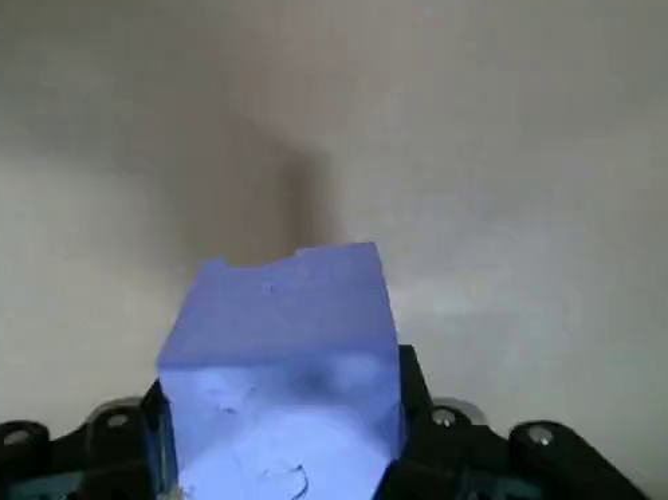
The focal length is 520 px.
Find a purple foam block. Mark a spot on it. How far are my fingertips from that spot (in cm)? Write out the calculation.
Where the fingertips would meet: at (299, 362), depth: about 15.6 cm
Purple foam block: at (279, 371), depth: about 12.0 cm
Ahead = object depth - fingertip depth = 12.0 - 15.6 = -3.6 cm
Right of the fingertips: about -0.3 cm
Down from the fingertips: about -1.0 cm
Total distance = sqrt(ahead^2 + right^2 + down^2) = sqrt((-3.6)^2 + (-0.3)^2 + (-1.0)^2) = 3.7 cm
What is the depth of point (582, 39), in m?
0.206
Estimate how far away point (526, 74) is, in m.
0.207
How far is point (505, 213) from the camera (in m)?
0.222
